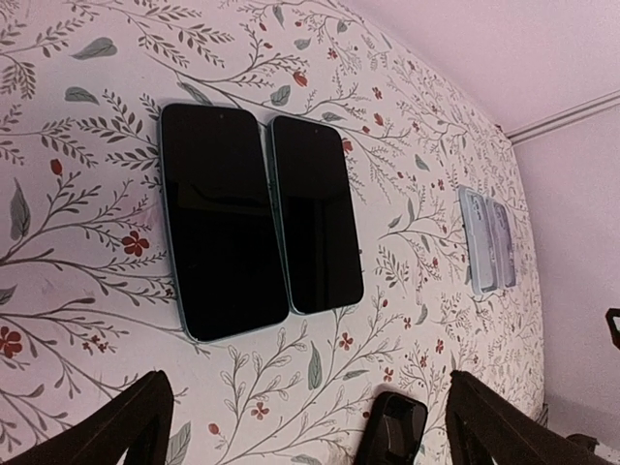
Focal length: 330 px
> How far apart sideways are the gripper tips and the phone at pixel column 227, row 265, and in what direction?
A) right: 4.7 centimetres
B) left: 4.7 centimetres
B
> depth of the phone at pixel column 227, row 265
A) 26.9 centimetres
B) 55.0 centimetres
C) 38.4 centimetres
D) 18.8 centimetres
D
